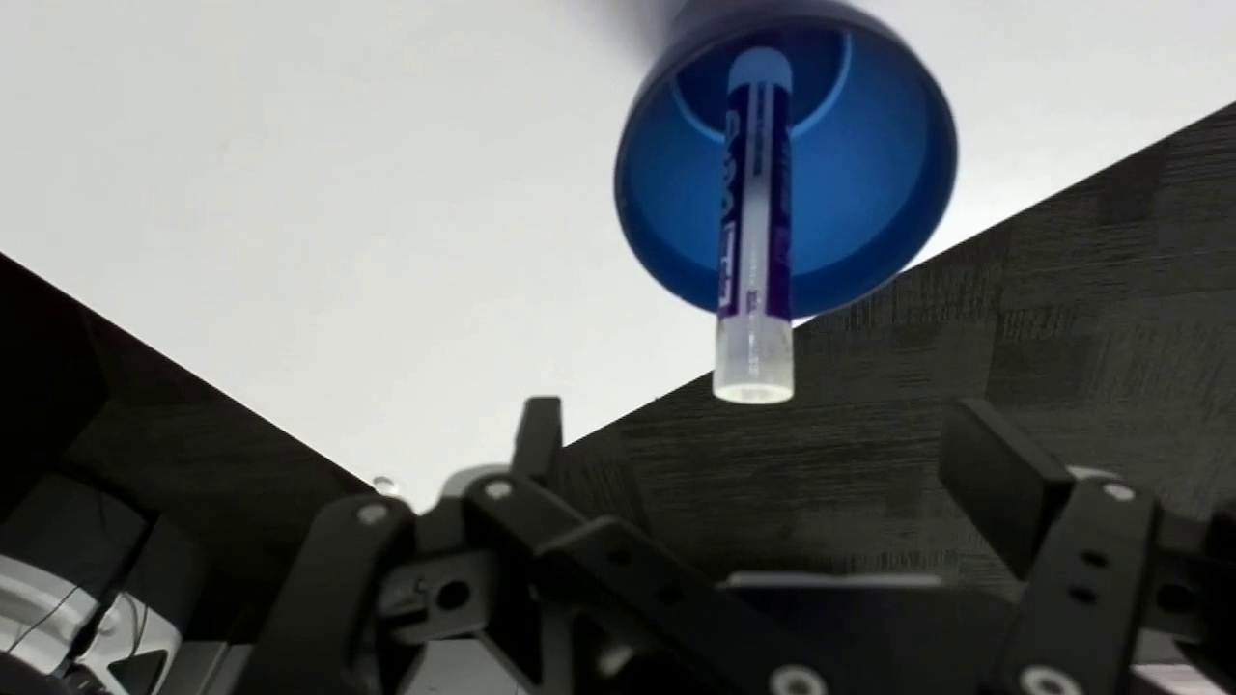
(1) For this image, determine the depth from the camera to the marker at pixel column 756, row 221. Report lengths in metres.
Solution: 0.173m
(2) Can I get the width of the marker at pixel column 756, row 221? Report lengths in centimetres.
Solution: 1.7cm
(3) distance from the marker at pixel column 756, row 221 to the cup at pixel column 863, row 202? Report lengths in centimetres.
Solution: 3.4cm
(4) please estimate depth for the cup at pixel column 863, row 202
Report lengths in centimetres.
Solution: 18.6cm
